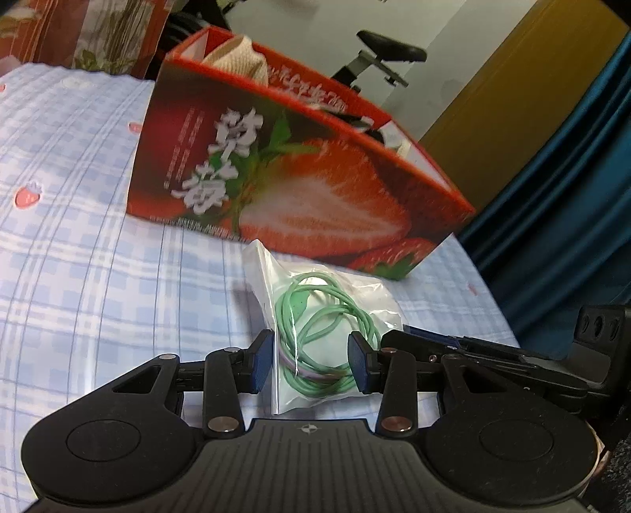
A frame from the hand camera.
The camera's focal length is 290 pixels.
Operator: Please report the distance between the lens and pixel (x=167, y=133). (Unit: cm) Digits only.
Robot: 15.6
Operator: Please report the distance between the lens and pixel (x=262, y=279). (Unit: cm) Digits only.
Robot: 17.7
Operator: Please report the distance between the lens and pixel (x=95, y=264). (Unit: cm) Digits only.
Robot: 15.9
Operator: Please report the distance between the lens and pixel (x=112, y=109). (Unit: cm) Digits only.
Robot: 26.2
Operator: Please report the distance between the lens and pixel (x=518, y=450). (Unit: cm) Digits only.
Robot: 4.2
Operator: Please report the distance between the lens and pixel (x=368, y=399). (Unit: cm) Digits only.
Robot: 20.8
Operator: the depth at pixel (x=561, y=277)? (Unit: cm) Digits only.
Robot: 55.4
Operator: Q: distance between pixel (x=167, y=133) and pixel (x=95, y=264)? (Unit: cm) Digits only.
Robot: 9.8
